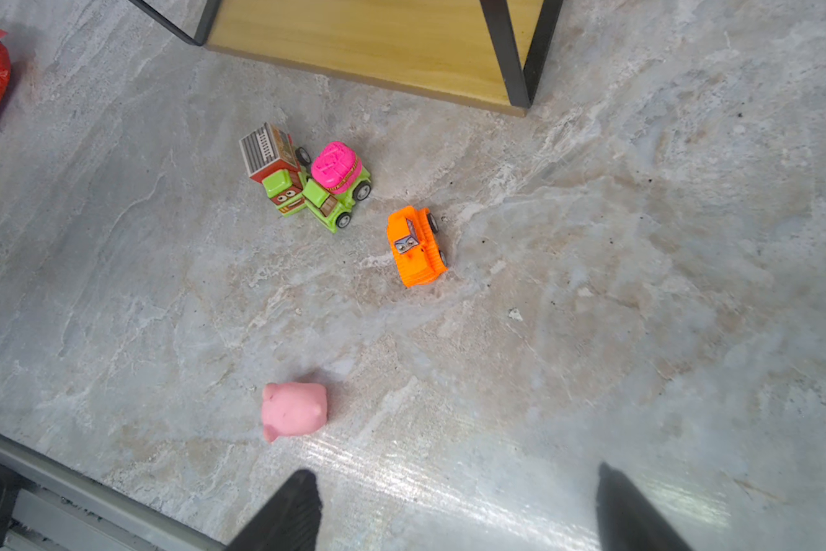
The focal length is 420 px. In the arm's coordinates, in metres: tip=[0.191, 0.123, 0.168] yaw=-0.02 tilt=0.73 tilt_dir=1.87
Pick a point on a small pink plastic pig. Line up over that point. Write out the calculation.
Small pink plastic pig: at (296, 401)
Going straight down, the gripper lands at: (527, 405)
Offset right in the image ≈ -0.138 m
Offset up in the image ≈ 0.003 m
Image right, in the arm's axes = (cos(yaw), sin(yaw)) = (cos(-0.02), sin(-0.02)) = (1.000, -0.020)
Image up, in the arm's axes = (-sin(yaw), cos(yaw)) = (0.020, 1.000)
Move = offset right · image right + offset up · image up = -0.138 · (1.000, -0.020) + 0.003 · (0.020, 1.000) = (-0.138, 0.006) m
Target = tip + move = (0.191, 0.123) + (-0.138, 0.006) = (0.053, 0.129) m
Length of the move = √((-0.138)² + 0.006²) = 0.138 m
Lined up to begin with (within 0.02 m)? 0.138 ≥ 0.02, so no
